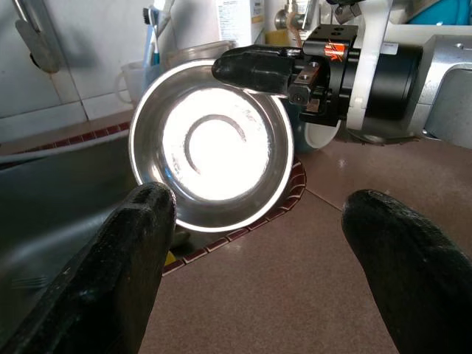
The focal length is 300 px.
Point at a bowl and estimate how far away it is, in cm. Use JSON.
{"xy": [210, 139], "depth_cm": 28.6}
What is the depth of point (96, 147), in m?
0.466
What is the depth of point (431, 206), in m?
0.260
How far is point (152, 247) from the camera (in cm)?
7.9
